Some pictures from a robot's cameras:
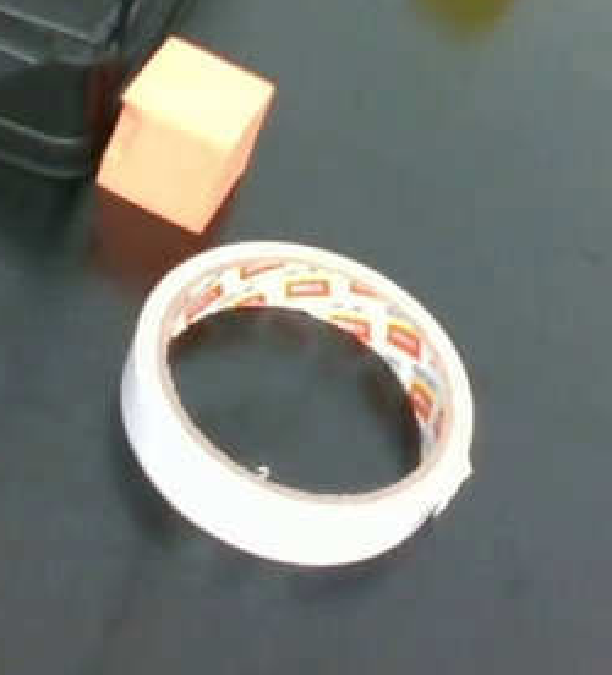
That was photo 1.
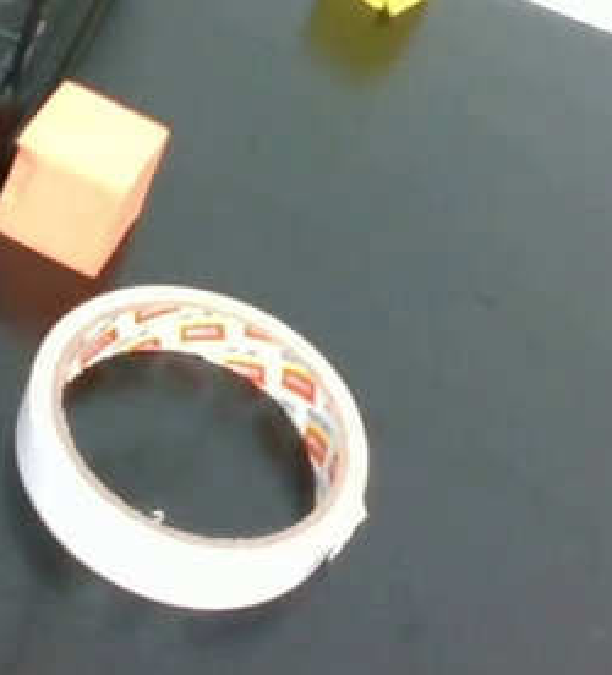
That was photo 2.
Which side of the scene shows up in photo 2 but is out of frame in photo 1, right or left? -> right
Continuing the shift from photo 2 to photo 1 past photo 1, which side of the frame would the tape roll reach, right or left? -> right
